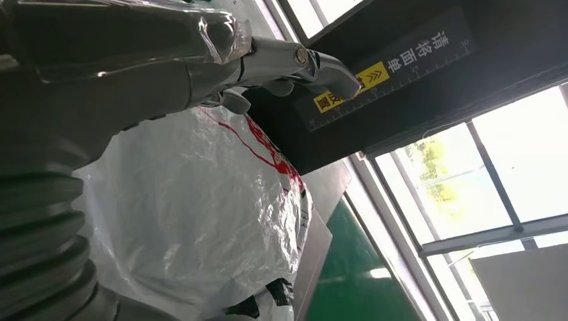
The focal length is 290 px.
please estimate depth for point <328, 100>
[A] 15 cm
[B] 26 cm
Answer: [B]
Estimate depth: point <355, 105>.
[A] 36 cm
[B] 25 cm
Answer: [B]
